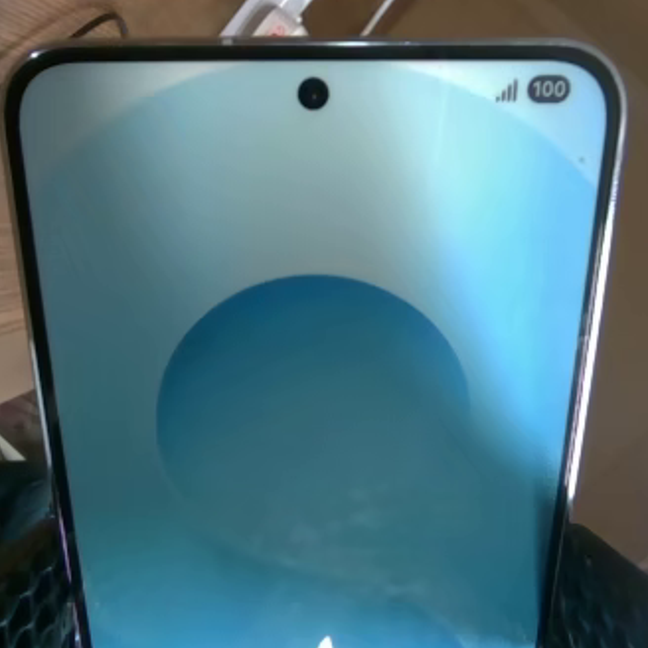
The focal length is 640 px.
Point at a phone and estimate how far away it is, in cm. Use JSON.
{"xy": [315, 210], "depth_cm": 7.7}
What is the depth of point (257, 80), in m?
0.072
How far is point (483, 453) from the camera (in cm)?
8.5
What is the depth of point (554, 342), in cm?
8.0
